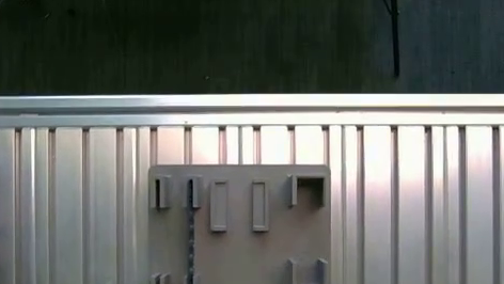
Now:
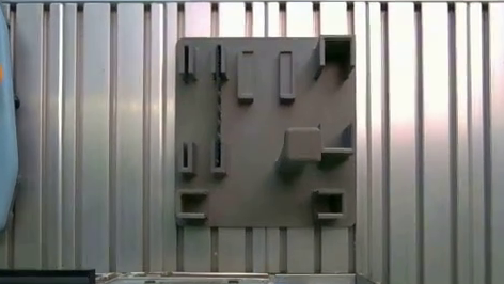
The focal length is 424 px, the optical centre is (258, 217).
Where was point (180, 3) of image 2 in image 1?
[153, 127]
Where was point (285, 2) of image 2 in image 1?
[259, 126]
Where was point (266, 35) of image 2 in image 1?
[240, 162]
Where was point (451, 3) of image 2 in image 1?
[427, 127]
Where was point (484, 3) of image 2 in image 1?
[461, 127]
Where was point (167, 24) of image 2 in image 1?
[139, 148]
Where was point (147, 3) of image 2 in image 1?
[120, 127]
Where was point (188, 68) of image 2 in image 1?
[159, 203]
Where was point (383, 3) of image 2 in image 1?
[359, 127]
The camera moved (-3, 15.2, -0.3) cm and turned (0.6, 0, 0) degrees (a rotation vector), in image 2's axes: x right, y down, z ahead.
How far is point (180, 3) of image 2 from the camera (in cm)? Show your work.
In image 1: (153, 127)
Lens distortion: small
With the camera's turn undone = (153, 127) rotated by (-0.6, 0, 0) degrees = (153, 132)
Shift in y = 132 - 3 = 129 px
Pixels from centre = 132 - 217 = -85 px
Depth = (focal length · move down - pixels from centre · move ahead) / shift = (424 · 15.2 - (-85) · (-0.3)) / 129 = (6444.8 - 25.5) / 129 = 6419.3 / 129 = 49.8 cm
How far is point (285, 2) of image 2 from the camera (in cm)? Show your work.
In image 1: (259, 126)
Lens distortion: small
With the camera's turn undone = (259, 126) rotated by (-0.6, 0, 0) degrees = (259, 131)
Shift in y = 131 - 2 = 129 px
Pixels from centre = 131 - 217 = -86 px
Depth = (focal length · move down - pixels from centre · move ahead) / shift = (424 · 15.2 - (-86) · (-0.3)) / 129 = (6444.8 - 25.8) / 129 = 6419 / 129 = 49.8 cm
